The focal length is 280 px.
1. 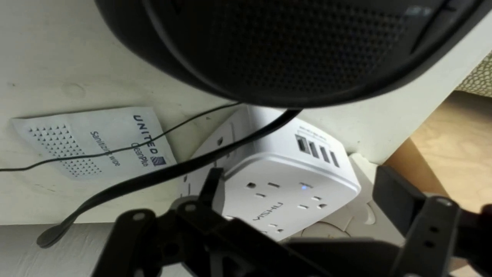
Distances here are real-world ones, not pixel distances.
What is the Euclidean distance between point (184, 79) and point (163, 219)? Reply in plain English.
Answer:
Looks like 5.6 cm.
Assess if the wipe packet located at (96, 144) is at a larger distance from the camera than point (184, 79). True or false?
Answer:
true
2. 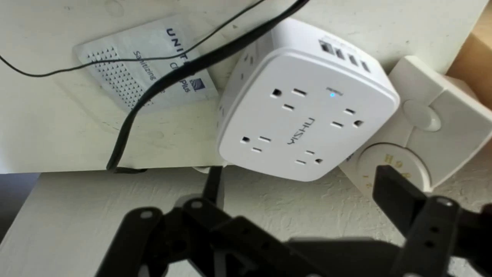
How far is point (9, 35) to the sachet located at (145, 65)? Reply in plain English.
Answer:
Around 8.4 cm.
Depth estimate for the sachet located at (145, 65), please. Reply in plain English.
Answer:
Somewhere near 19.3 cm.
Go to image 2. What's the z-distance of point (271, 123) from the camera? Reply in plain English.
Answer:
The camera is 18.4 cm from point (271, 123).
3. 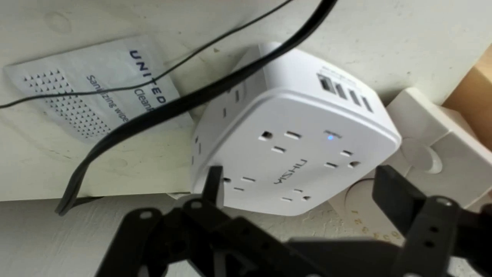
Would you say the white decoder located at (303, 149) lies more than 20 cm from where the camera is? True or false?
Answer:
false
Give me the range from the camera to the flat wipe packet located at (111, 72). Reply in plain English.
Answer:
Around 14.8 cm.
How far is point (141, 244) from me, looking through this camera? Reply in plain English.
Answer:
Its depth is about 9.2 cm.
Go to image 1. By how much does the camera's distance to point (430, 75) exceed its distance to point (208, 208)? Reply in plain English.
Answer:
5.5 cm more distance.
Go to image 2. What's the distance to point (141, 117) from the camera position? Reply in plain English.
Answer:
Roughly 23.4 cm from the viewpoint.
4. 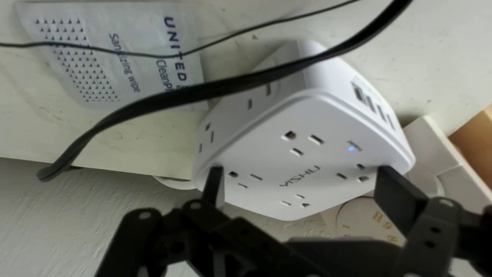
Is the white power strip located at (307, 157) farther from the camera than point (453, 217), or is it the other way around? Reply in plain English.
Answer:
My answer is the white power strip located at (307, 157).
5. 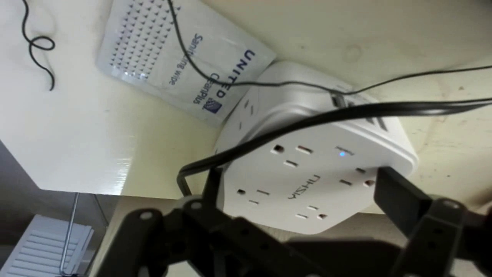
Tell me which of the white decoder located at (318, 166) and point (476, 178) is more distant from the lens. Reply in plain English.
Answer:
Point (476, 178) is further.
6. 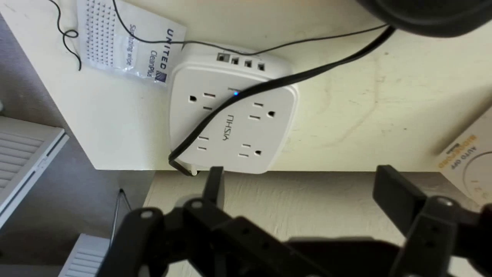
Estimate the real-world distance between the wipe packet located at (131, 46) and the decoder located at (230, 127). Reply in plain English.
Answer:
That's roughly 11.5 cm.
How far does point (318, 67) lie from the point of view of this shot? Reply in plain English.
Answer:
Looks like 23.6 cm.
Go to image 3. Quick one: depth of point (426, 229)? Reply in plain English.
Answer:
9.1 cm or so.
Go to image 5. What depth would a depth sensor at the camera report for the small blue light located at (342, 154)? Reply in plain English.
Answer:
Looks like 14.5 cm.
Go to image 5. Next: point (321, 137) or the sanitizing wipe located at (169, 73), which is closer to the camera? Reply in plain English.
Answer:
point (321, 137)
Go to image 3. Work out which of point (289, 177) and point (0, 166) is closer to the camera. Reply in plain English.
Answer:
It looks like point (289, 177) is nearer.
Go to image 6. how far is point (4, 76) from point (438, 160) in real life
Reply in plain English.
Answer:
That's roughly 136.2 cm.
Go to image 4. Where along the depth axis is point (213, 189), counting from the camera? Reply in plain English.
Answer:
Estimated at 13.1 cm.
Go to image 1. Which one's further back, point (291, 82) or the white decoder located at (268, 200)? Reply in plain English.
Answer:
the white decoder located at (268, 200)
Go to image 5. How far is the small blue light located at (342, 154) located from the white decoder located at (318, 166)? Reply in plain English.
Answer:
Close to 1.5 cm.
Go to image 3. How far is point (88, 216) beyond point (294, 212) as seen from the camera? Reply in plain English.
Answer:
Something like 6.7 cm.
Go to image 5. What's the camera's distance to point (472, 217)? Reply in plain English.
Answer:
Depth: 11.3 cm.
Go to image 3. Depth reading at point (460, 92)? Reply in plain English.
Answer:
The depth is 19.6 cm.
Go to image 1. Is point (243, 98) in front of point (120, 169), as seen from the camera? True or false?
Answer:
true
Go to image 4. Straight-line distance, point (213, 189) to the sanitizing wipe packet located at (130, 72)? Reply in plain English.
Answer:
Roughly 7.8 cm in a straight line.
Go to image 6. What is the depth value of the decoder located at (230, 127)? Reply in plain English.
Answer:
It's roughly 28.5 cm from the lens.
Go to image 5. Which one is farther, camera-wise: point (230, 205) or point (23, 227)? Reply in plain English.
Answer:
Point (23, 227) is further away.
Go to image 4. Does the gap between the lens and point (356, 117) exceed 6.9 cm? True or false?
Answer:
true
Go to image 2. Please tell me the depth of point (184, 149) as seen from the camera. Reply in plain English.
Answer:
26.6 cm.
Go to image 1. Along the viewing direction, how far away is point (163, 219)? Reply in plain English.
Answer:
Approximately 11.3 cm.
